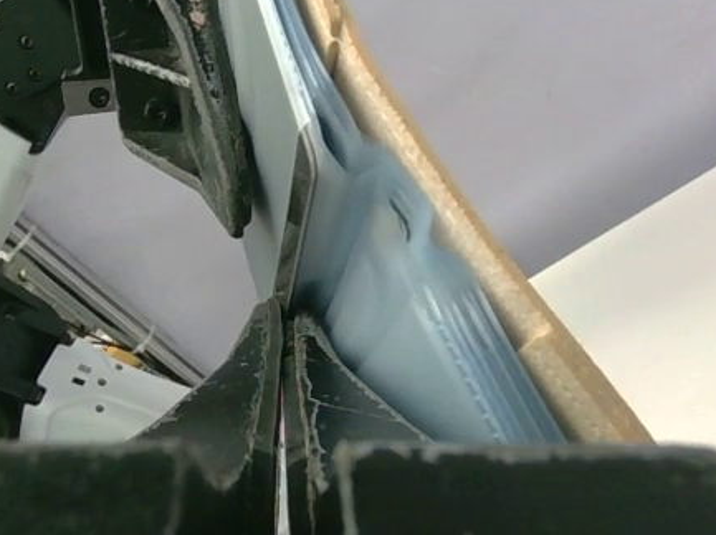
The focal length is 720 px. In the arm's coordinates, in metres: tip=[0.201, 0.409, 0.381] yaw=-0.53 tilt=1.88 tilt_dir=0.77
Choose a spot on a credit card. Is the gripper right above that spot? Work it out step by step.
Credit card: pixel (300, 210)
Where the gripper would land: below the image
Offset right in the image ≈ 0.026 m
Offset up in the image ≈ -0.025 m (measured in the arm's xy plane; from this camera angle, the point appears above the landing spot)
Image right, in the arm's axes = (cos(yaw), sin(yaw)) = (cos(-0.53), sin(-0.53)) = (0.863, -0.506)
Image up, in the arm's axes = (-sin(yaw), cos(yaw)) = (0.506, 0.863)
Move = offset right × image right + offset up × image up = 0.026 × (0.863, -0.506) + (-0.025) × (0.506, 0.863) = (0.010, -0.035) m
Goal = tip + move = (0.201, 0.409) + (0.010, -0.035) = (0.211, 0.374) m
Length of the move = √(0.010² + (-0.035)²) = 0.036 m
Lined up (within 0.02 m)? 0.036 ≥ 0.02, so no
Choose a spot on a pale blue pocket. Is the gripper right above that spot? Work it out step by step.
Pale blue pocket: pixel (389, 283)
Where the gripper would land: below the image
Offset right in the image ≈ 0.032 m
Offset up in the image ≈ -0.035 m (measured in the arm's xy plane; from this camera angle, the point appears above the landing spot)
Image right, in the arm's axes = (cos(yaw), sin(yaw)) = (cos(-0.53), sin(-0.53)) = (0.863, -0.506)
Image up, in the arm's axes = (-sin(yaw), cos(yaw)) = (0.506, 0.863)
Move = offset right × image right + offset up × image up = 0.032 × (0.863, -0.506) + (-0.035) × (0.506, 0.863) = (0.010, -0.046) m
Goal = tip + move = (0.201, 0.409) + (0.010, -0.046) = (0.211, 0.363) m
Length of the move = √(0.010² + (-0.046)²) = 0.047 m
Lined up (within 0.02 m)? 0.047 ≥ 0.02, so no
